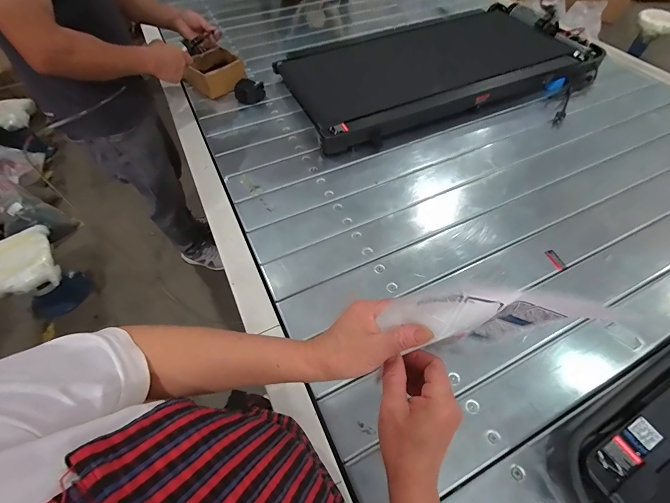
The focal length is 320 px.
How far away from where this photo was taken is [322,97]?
1028 mm

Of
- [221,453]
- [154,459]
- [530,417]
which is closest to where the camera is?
[154,459]

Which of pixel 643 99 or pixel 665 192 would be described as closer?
pixel 665 192

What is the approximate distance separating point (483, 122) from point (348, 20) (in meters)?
1.228

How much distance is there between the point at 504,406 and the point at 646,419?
0.184 meters

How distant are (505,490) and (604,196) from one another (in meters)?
0.754

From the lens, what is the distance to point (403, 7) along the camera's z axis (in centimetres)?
176.5

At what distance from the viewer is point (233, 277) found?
2.210ft

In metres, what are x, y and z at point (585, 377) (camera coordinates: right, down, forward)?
(0.440, 0.222, 0.562)

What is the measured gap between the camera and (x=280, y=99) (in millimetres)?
1134

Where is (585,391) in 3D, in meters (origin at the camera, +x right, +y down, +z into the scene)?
(0.428, 0.240, 0.548)

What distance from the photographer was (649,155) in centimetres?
93.1

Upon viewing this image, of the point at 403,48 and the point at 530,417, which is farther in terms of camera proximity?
the point at 403,48

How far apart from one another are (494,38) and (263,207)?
43.82 inches

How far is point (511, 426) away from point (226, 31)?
1.742 meters

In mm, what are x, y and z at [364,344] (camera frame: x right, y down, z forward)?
(27, 84, 289)

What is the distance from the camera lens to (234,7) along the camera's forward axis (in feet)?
6.132

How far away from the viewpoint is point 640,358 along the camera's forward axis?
58.1 cm

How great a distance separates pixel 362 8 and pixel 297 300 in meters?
1.835

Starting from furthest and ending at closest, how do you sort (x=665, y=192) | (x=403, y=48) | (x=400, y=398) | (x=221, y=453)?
(x=403, y=48) > (x=665, y=192) > (x=400, y=398) > (x=221, y=453)

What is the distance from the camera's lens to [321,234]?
2.466 feet

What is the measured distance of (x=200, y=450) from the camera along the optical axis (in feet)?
0.687

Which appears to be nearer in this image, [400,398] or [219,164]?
[400,398]
